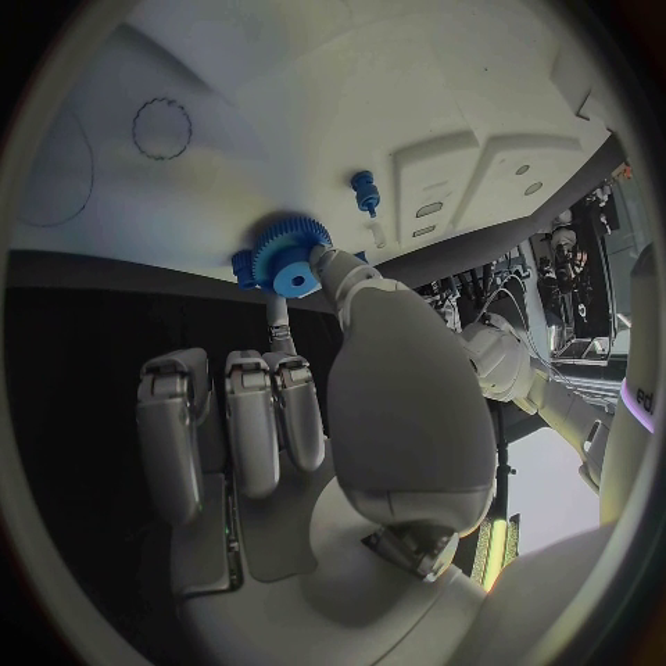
Prompt: Along the viewing direction, how far away is the point at (404, 179)?
Response: Roughly 0.094 m.

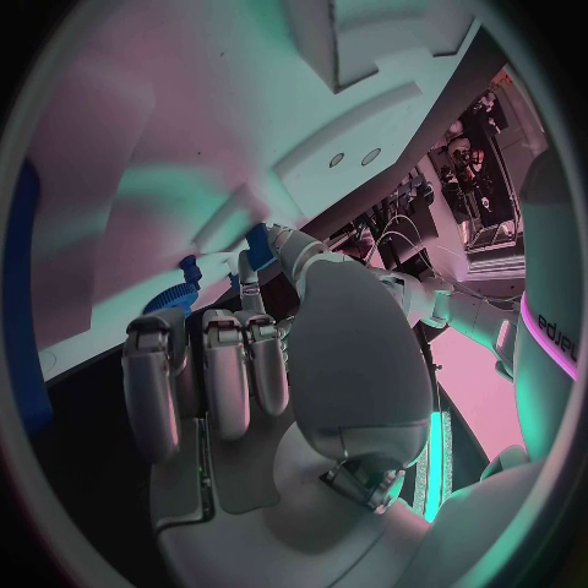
Prompt: Along the viewing direction, how far away is the point at (430, 363)?
Response: Roughly 0.492 m.

